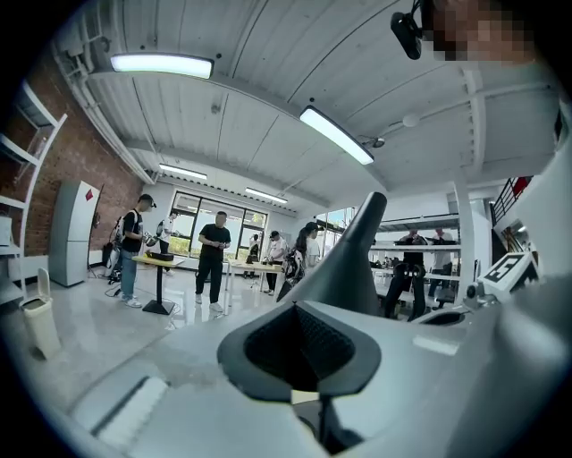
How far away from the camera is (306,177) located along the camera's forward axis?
2.744 m

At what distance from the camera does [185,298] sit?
6.046ft

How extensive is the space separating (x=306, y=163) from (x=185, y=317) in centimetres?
308.7

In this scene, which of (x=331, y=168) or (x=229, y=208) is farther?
(x=229, y=208)

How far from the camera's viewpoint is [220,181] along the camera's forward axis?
3396 millimetres

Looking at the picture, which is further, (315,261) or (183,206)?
(183,206)

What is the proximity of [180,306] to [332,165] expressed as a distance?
3.410 m

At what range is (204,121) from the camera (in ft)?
4.778

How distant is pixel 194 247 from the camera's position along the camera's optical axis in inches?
147.14

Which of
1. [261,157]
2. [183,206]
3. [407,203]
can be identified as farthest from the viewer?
[407,203]

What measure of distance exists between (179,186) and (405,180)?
587.0 centimetres

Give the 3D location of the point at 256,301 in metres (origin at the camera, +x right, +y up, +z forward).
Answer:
(-0.625, -1.372, 2.402)

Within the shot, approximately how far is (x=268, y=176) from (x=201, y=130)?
1649mm

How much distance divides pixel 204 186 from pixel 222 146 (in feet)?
7.293

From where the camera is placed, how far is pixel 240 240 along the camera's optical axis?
447.2 cm

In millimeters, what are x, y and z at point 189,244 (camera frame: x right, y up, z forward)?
(-3092, -422, 3682)

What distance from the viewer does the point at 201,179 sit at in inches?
132.24

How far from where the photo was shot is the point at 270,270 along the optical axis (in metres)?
2.293

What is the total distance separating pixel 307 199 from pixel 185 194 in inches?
148.63

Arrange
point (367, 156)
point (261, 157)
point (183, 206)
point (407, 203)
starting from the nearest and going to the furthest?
point (367, 156)
point (261, 157)
point (183, 206)
point (407, 203)

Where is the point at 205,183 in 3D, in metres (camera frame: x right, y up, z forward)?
(-2.548, 1.456, 3.627)

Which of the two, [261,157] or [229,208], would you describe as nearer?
[261,157]

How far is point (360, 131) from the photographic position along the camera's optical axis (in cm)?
137.8
